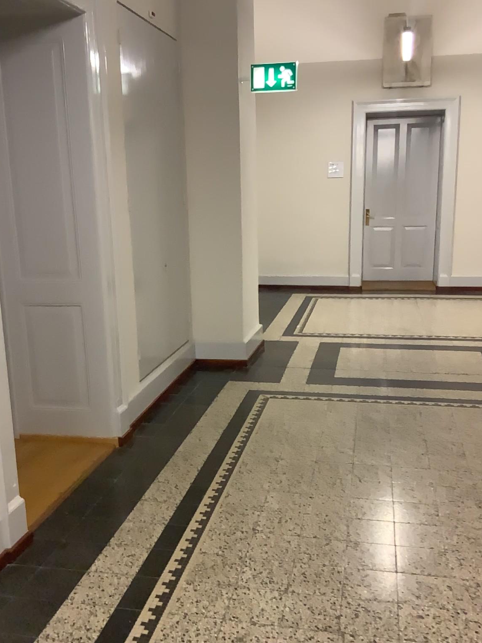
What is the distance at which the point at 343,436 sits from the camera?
397 centimetres

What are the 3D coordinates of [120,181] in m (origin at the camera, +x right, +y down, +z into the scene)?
(-0.67, -0.78, 3.77)

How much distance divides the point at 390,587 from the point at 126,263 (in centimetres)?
231

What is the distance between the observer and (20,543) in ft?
9.06

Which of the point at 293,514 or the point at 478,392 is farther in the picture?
the point at 478,392

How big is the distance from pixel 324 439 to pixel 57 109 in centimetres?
235

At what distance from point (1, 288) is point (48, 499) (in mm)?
1307

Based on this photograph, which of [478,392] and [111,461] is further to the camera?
[478,392]

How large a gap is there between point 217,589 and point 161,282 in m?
2.72

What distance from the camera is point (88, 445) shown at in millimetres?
3843

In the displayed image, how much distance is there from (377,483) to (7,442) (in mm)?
1778

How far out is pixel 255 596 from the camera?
2.44 m

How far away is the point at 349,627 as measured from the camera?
7.40 ft

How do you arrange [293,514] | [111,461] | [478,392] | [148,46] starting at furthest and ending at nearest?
[478,392], [148,46], [111,461], [293,514]

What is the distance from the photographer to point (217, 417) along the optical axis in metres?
4.31

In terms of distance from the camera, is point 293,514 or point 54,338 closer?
point 293,514

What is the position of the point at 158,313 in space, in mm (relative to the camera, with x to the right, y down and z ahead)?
(-589, -56, 4779)

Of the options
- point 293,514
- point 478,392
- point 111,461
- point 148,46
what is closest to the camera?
point 293,514

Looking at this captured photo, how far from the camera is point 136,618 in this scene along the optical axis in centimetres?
232

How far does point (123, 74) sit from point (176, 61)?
116 centimetres

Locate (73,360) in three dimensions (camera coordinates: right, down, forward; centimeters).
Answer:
(-96, 23, 385)

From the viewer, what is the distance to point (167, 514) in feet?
10.00

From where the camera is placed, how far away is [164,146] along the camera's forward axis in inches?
189
